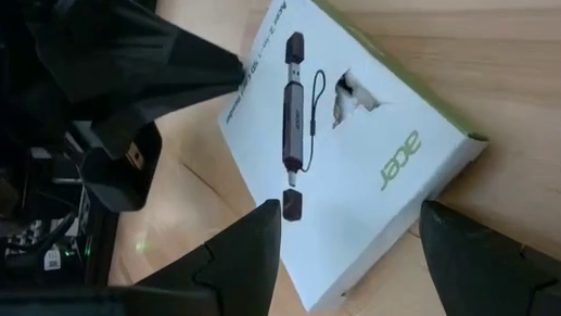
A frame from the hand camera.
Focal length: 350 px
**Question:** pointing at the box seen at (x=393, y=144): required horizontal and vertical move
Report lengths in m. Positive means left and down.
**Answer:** -0.011, -0.024

